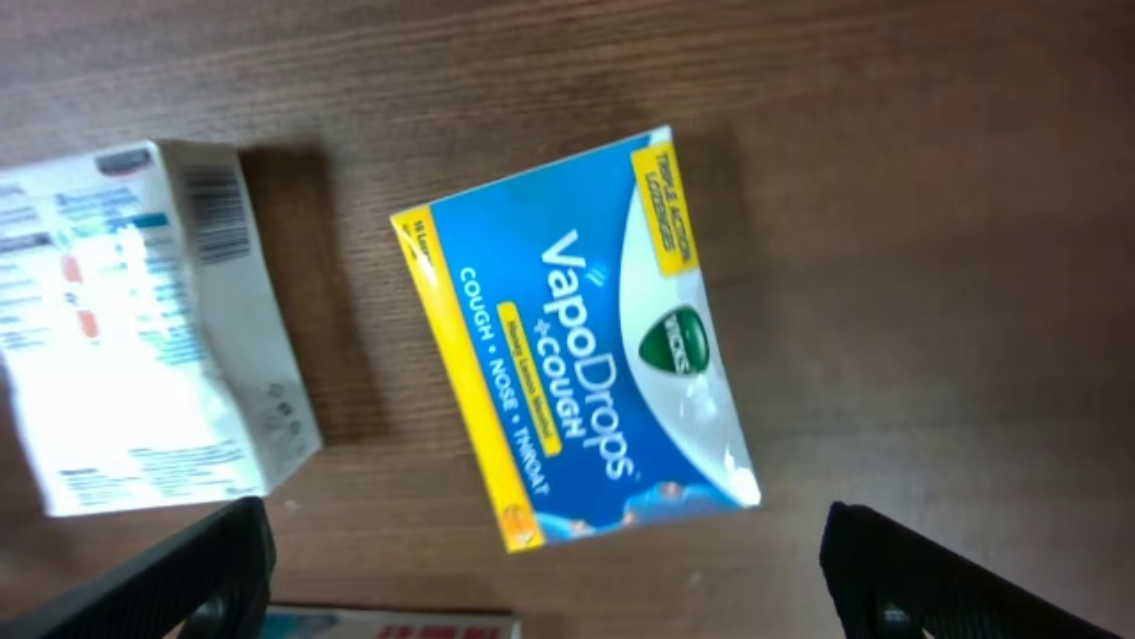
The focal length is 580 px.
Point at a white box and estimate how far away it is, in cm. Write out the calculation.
Pixel: (164, 407)
Edge pixels: (107, 149), (183, 503)
Apparent size = sqrt((183 - 107)^2 + (503 - 149)^2) = 362 px
Actual size: about 10.6 cm
Distance from the camera = focal length * actual size / apparent size = 580 * 10.6 / 362 = 17.0 cm
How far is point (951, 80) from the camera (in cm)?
16.6
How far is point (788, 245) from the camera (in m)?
0.181
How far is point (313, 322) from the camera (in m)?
0.201
